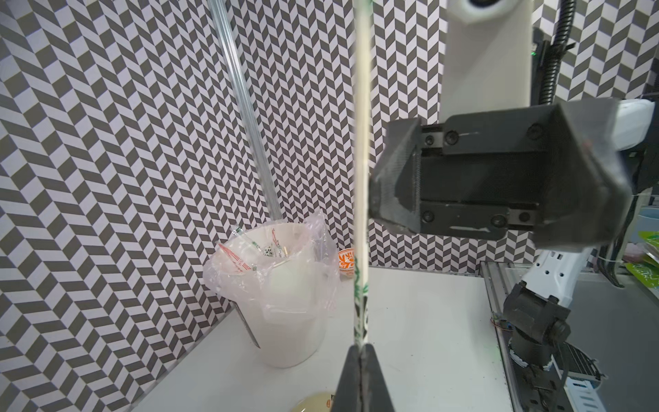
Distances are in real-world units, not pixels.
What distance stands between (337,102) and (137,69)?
1.432 ft

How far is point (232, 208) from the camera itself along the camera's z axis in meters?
0.711

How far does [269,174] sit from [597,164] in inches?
32.22

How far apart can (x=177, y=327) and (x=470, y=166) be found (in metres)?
0.712

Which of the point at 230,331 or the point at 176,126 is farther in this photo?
the point at 230,331

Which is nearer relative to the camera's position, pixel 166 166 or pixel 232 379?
pixel 232 379

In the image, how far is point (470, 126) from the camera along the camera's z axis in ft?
0.431

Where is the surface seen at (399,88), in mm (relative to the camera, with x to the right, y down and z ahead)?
(124, -310, 572)

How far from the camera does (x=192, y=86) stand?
1.898ft

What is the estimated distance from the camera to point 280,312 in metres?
0.384

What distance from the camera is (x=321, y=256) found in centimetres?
45.3

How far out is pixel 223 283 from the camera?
386 millimetres

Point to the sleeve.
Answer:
(360, 177)

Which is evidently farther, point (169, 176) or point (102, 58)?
point (169, 176)

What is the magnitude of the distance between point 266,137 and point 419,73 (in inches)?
19.05

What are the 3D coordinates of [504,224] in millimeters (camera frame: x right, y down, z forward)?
(90, 1, 136)

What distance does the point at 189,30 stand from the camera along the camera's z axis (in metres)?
0.564

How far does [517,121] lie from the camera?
120 mm
